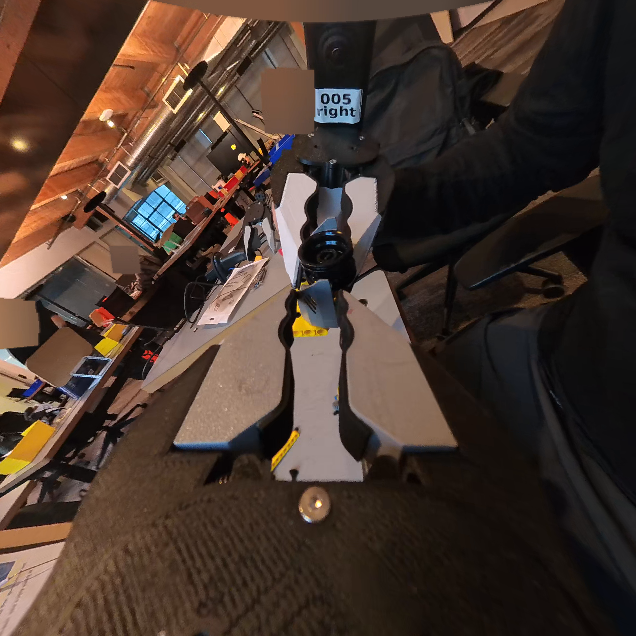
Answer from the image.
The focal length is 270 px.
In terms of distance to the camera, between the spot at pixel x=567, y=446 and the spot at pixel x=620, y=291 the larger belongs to the spot at pixel x=567, y=446.
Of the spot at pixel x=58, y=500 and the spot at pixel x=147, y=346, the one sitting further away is the spot at pixel x=58, y=500.
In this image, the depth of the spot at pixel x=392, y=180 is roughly 0.20 meters.
